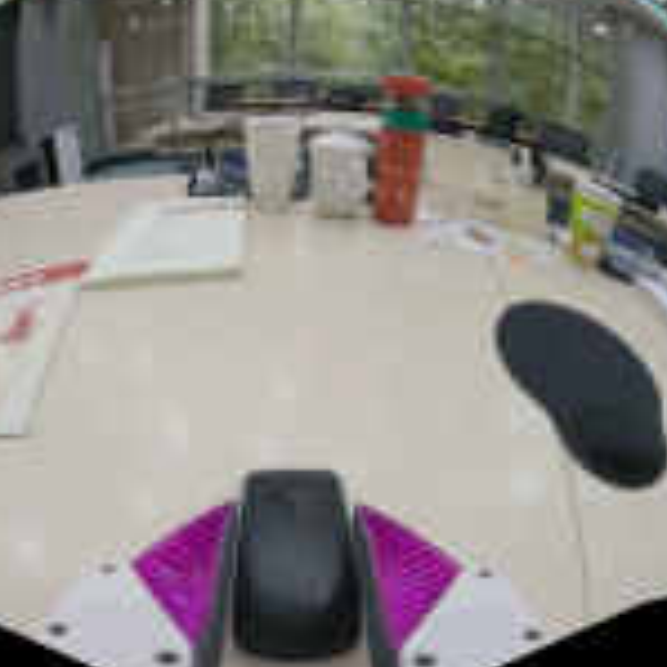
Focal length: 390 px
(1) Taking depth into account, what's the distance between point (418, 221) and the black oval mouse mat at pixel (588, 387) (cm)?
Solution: Roughly 36.4 centimetres
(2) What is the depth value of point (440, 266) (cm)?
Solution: Roughly 45.4 centimetres
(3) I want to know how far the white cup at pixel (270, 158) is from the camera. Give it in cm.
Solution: Roughly 49.7 centimetres
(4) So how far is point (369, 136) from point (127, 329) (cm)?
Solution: Roughly 150.5 centimetres
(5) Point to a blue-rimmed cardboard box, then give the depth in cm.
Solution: Not visible
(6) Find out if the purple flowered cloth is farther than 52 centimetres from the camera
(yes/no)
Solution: Not visible
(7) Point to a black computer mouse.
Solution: (293, 566)
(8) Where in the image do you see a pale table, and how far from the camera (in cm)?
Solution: (288, 364), 29.2 centimetres
